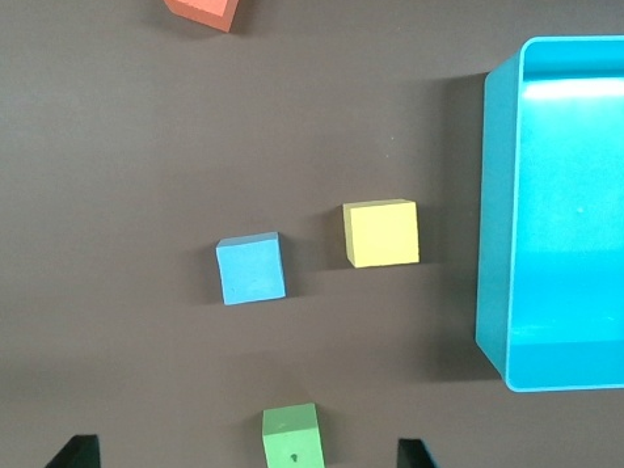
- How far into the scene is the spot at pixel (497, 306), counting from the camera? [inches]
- It's about 19.8in away.
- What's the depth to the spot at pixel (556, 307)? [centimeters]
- Roughly 57.8cm.
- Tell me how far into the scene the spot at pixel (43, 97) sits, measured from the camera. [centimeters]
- The camera is 51.9cm from the spot at pixel (43, 97).
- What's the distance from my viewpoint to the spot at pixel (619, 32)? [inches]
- Close to 21.6in.
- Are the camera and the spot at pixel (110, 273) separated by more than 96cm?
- No.
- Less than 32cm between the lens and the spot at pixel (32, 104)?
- No.
